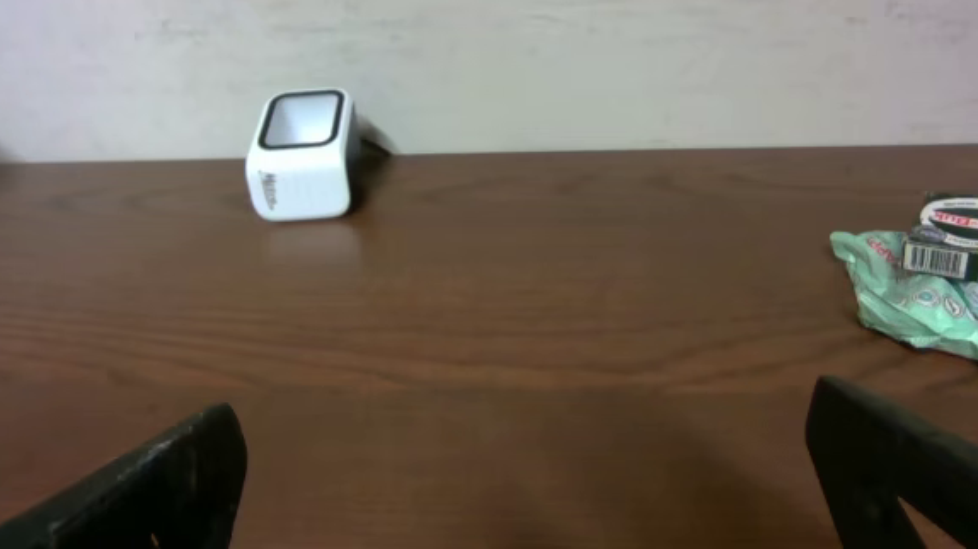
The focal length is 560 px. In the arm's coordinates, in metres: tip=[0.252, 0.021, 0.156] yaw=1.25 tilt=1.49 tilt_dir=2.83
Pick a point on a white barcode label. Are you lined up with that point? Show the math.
White barcode label: pixel (931, 260)
Going straight down, the gripper lands: below the picture
Error right in the picture: about 0.249 m
Error up in the picture: about 0.222 m
Picture right, in the arm's axes = (cos(yaw), sin(yaw)) = (cos(1.25), sin(1.25)) = (0.315, 0.949)
Picture up, in the arm's axes = (-sin(yaw), cos(yaw)) = (-0.949, 0.315)
Move = error right * picture right + error up * picture up = 0.249 * (0.315, 0.949) + 0.222 * (-0.949, 0.315) = (-0.132, 0.306) m
Target = tip + move = (0.252, 0.021) + (-0.132, 0.306) = (0.120, 0.327) m
Distance to move = sqrt((-0.132)^2 + 0.306^2) = 0.333 m
Lined up (within 0.02 m)? 0.333 >= 0.02, so no
